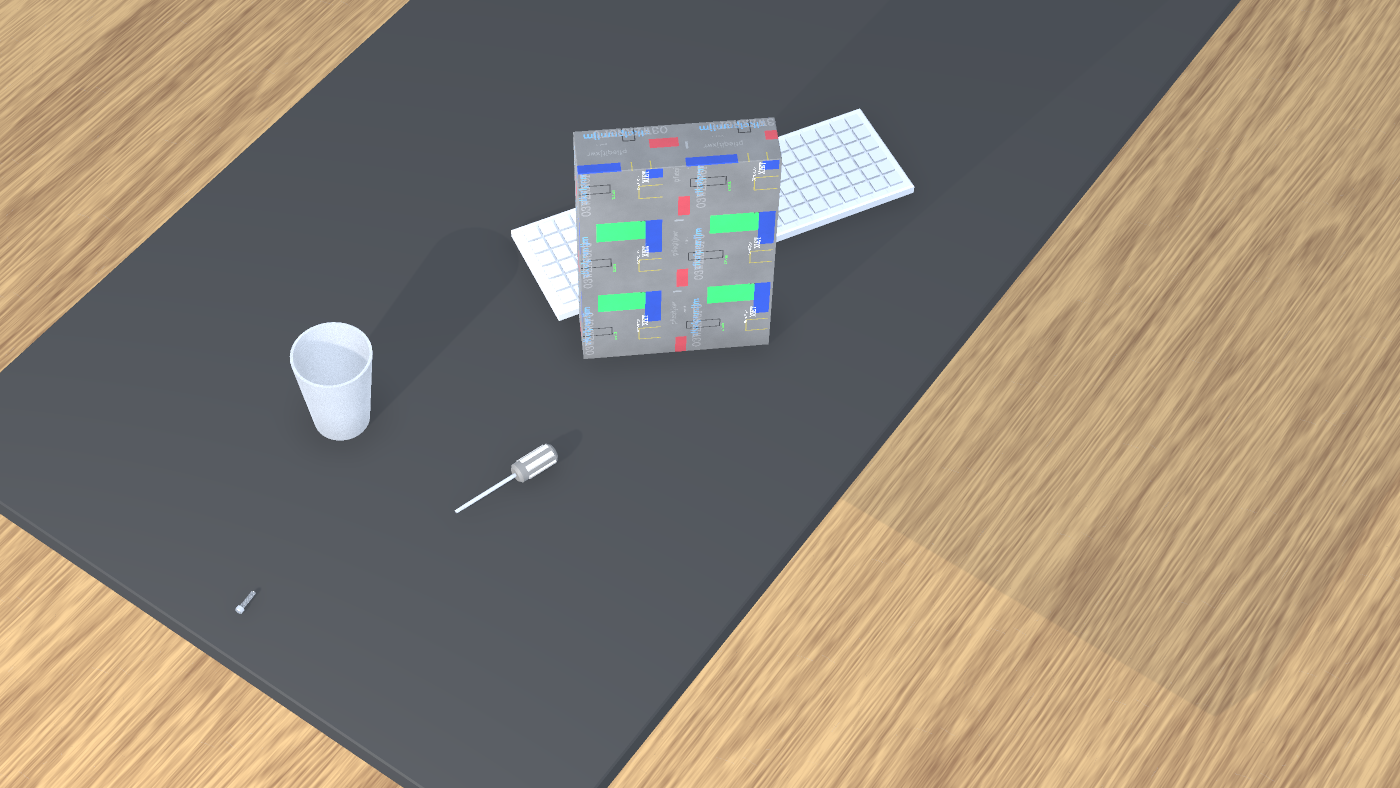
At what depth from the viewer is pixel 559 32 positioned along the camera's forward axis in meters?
2.81

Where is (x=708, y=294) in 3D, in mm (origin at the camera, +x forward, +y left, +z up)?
(2468, -9, 103)

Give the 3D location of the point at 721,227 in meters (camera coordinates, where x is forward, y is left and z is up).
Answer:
(2.382, -0.021, 0.166)

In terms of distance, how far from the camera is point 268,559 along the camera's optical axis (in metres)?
2.38

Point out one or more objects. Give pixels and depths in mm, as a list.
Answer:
- cup [335,377]: 2474 mm
- screwdriver [524,469]: 2425 mm

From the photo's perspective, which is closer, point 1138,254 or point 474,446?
point 474,446

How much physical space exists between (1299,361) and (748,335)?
121.7 centimetres

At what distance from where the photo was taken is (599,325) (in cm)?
248.9

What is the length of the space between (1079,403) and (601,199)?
1.25m

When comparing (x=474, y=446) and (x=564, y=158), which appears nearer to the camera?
(x=474, y=446)

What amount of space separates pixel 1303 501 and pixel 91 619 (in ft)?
5.41

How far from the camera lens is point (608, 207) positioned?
2.34m

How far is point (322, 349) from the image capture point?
96.01 inches

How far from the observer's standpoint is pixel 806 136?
2.70 metres

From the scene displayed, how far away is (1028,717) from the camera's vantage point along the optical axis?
309.1cm

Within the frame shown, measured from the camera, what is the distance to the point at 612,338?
8.234 ft

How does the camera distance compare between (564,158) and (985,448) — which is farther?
(985,448)

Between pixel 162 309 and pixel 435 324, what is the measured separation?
0.964ft
